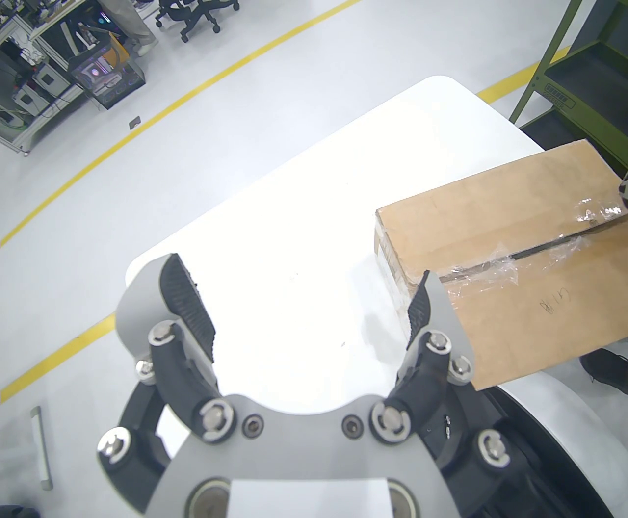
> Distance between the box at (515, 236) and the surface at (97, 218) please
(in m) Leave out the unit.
2.24
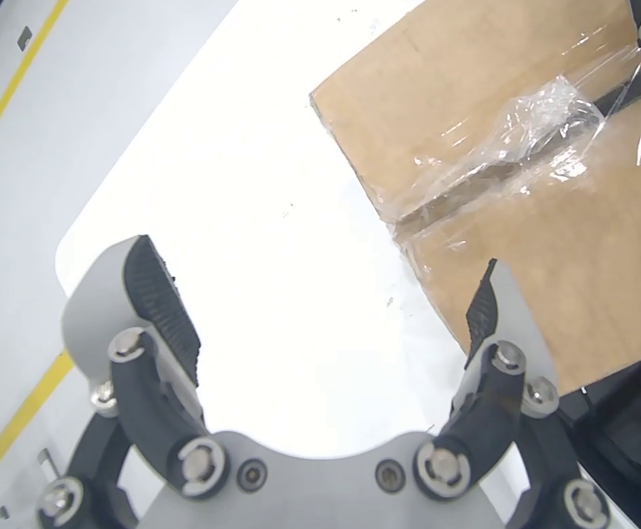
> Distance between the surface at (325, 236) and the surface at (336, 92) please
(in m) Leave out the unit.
0.20
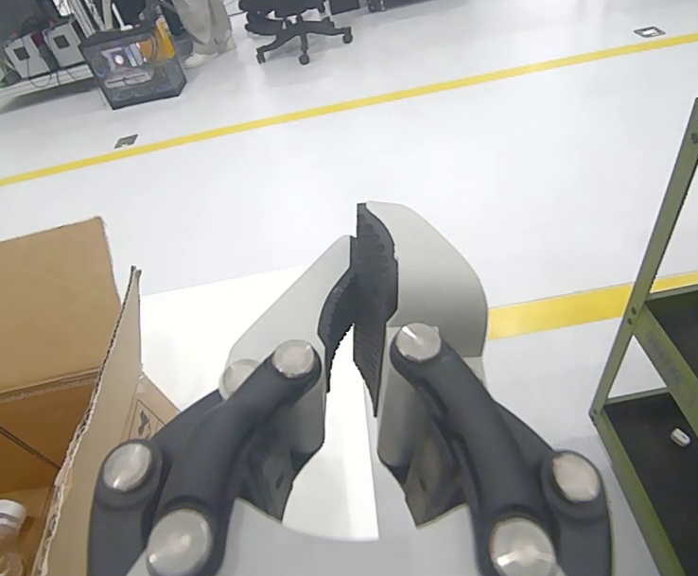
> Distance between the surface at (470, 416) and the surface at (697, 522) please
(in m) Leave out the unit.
0.93
